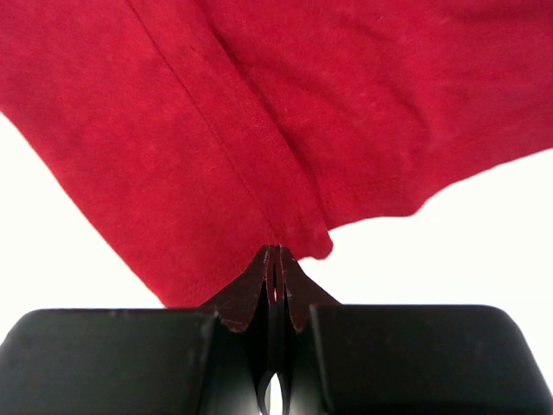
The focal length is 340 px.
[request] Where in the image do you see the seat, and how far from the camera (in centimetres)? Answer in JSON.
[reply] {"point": null, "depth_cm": null}
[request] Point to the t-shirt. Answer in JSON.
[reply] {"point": [259, 112]}
